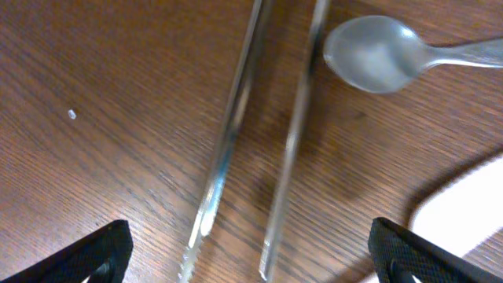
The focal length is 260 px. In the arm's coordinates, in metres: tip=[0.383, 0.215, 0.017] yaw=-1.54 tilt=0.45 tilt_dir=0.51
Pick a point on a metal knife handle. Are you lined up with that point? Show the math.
Metal knife handle: at (280, 203)
Going straight down, the gripper lands at: (263, 209)
Offset right in the picture: about 0.008 m
Offset up in the picture: about 0.004 m
Picture right, in the arm's axes = (cos(yaw), sin(yaw)) = (cos(-1.54), sin(-1.54)) = (0.031, -1.000)
Picture up, in the arm's axes = (-sin(yaw), cos(yaw)) = (1.000, 0.031)
Move = offset right * picture right + offset up * picture up = 0.008 * (0.031, -1.000) + 0.004 * (1.000, 0.031) = (0.004, -0.008) m
Goal = tip + move = (0.383, 0.215) + (0.004, -0.008) = (0.387, 0.207) m
Length of the move = sqrt(0.004^2 + (-0.008)^2) = 0.009 m
Lined up (within 0.02 m)? 0.009 < 0.02, so yes
